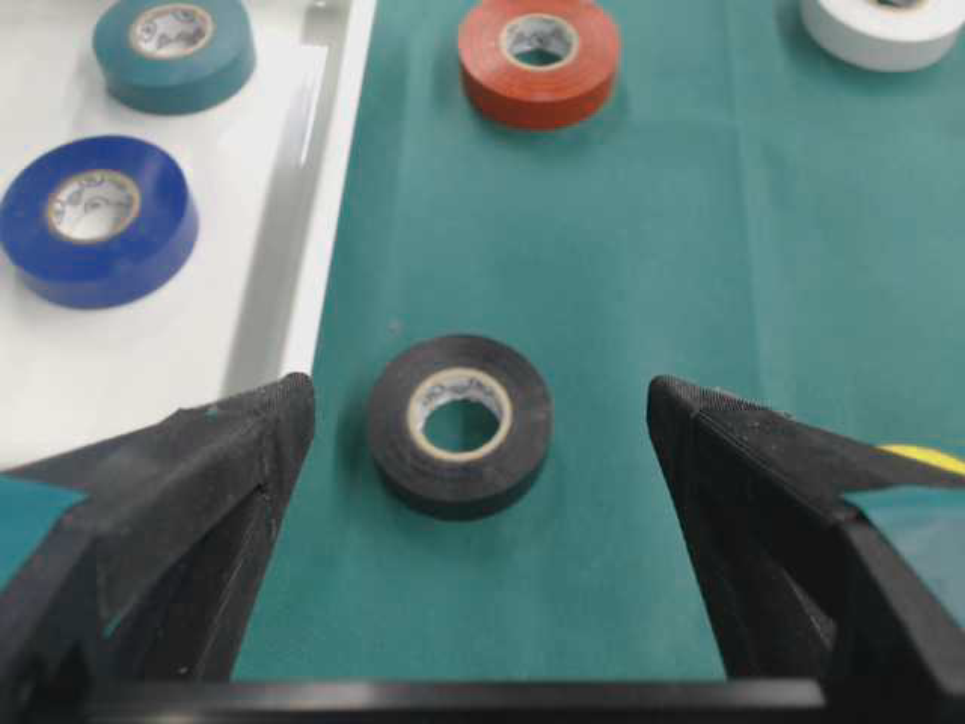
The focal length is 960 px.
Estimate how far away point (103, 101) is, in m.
0.438
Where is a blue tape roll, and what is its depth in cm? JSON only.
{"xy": [98, 217], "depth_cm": 40.1}
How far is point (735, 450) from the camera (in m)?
0.124
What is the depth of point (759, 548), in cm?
13.4
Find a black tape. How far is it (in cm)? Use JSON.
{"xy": [454, 486], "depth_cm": 32.5}
